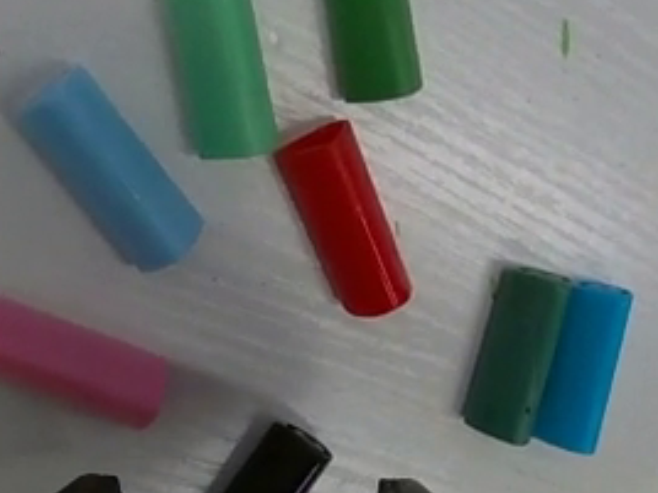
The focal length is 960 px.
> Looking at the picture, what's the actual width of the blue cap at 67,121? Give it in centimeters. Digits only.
1.3
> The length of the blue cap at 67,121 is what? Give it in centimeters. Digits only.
3.0
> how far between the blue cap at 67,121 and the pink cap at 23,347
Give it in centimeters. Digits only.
3.4
